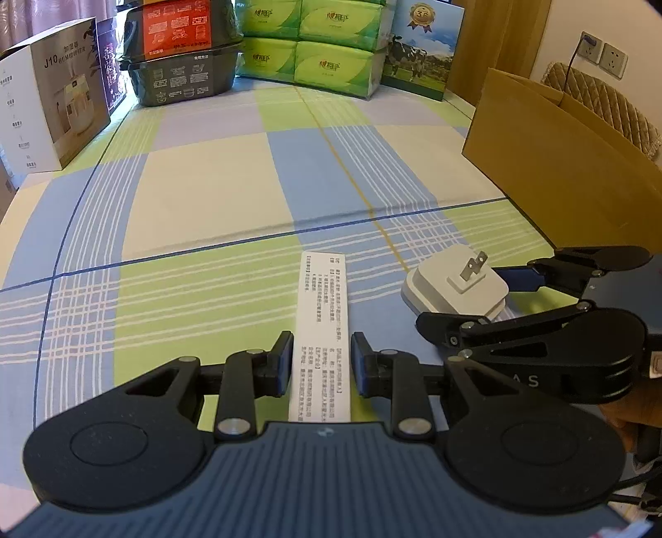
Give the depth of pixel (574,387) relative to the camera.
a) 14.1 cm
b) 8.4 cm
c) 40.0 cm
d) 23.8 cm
b)
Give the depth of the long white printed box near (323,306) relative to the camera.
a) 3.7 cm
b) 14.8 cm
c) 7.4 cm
b)
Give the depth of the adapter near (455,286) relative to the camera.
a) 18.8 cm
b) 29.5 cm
a)
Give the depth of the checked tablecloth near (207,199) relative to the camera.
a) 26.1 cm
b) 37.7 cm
a)
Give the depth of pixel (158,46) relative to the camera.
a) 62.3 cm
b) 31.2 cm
b)
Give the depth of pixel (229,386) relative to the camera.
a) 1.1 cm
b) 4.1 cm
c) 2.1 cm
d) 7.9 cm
d)
